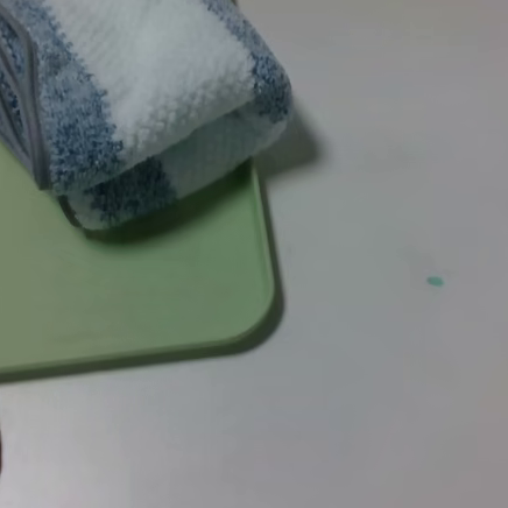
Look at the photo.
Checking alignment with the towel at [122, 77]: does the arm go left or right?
Pretty sure it's left.
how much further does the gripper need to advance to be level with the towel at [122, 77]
0.306 m in the pointing direction.
